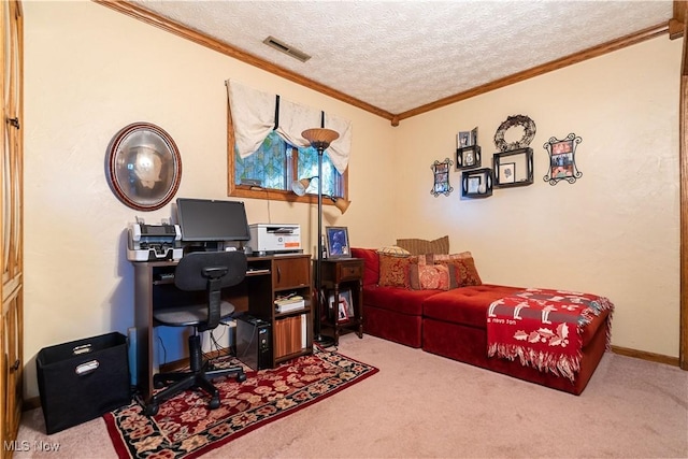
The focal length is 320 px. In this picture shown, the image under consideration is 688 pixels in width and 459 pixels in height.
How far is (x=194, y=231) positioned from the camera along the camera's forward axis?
7.63 feet

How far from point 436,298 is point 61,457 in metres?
2.57

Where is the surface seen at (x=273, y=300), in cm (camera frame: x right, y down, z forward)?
(-55, 55, 247)

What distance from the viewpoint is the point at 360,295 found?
3168 mm

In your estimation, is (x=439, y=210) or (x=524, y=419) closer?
(x=524, y=419)

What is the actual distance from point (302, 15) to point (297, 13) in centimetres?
4

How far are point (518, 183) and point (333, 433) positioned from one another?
9.53ft

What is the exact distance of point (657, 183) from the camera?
2.56 meters

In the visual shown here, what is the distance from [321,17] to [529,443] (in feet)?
9.87

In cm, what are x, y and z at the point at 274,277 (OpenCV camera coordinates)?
(-55, 38, 249)

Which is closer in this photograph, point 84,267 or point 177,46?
point 84,267

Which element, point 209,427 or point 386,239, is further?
point 386,239

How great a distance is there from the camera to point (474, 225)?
3.63 metres

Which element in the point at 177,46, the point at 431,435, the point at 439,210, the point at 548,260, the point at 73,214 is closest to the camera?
the point at 431,435

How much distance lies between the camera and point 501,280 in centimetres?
343

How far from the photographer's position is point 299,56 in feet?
9.66

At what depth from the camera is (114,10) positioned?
223 cm

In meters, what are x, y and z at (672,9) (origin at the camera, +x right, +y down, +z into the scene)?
(2.43, -1.63, 2.34)

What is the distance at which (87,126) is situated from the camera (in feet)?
6.93

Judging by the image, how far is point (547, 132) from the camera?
3117 millimetres

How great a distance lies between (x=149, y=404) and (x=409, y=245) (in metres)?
2.97

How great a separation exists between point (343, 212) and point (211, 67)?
181 centimetres

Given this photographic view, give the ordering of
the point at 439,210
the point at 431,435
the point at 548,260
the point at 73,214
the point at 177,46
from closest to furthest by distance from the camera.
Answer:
the point at 431,435
the point at 73,214
the point at 177,46
the point at 548,260
the point at 439,210
